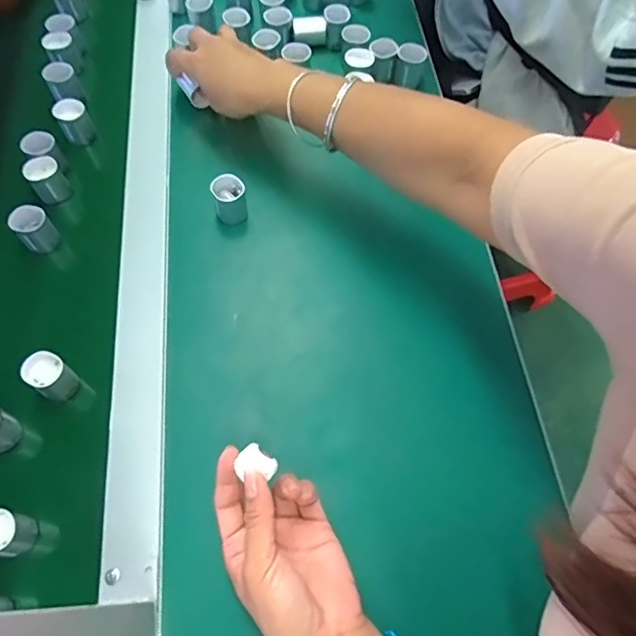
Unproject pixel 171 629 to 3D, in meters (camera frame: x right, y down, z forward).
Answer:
(-0.098, 0.207, 0.355)

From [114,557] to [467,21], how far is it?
77.5cm

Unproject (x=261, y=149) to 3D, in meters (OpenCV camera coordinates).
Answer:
(-0.059, -0.175, 0.552)

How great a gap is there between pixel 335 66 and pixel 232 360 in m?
0.391

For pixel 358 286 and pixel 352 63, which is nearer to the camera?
pixel 358 286

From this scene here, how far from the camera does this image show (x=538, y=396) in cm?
42.9

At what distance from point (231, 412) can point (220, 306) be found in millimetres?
90

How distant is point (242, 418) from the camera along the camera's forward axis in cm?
42.2

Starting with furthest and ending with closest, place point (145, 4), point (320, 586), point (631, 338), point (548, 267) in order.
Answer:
point (145, 4)
point (320, 586)
point (548, 267)
point (631, 338)

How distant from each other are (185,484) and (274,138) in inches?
13.85

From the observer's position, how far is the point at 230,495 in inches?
13.96

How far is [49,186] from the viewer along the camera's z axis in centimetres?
51.2

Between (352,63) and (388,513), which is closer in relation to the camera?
(388,513)

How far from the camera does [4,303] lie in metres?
0.494

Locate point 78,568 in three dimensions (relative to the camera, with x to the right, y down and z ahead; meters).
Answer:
(-0.194, 0.204, 0.434)

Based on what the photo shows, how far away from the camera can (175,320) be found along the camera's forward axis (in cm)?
45.2

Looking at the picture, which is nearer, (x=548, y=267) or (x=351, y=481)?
(x=548, y=267)

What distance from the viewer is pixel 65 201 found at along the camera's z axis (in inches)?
21.19

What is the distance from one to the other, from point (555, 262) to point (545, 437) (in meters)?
0.189

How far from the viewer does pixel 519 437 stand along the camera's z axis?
418 mm

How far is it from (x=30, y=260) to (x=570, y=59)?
58.7cm

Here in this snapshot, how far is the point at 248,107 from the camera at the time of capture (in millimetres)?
494

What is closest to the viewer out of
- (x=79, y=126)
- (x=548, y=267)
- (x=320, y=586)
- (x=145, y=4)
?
(x=548, y=267)
